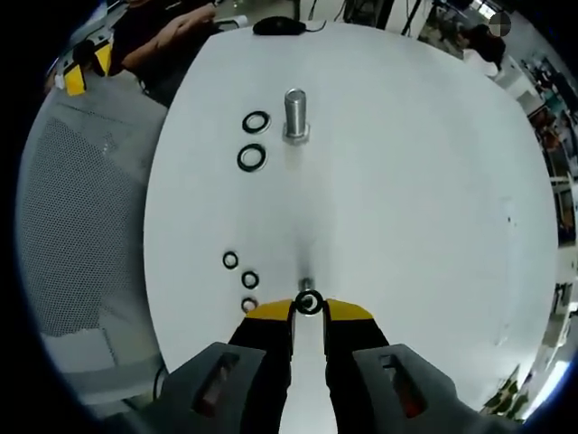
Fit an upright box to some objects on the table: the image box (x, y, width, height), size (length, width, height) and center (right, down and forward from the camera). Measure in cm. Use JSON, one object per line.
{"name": "silver metal bolt", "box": [284, 89, 25, 56], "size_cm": [2.6, 2.2, 6.9], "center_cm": [0.7, -9.8, 17.7]}

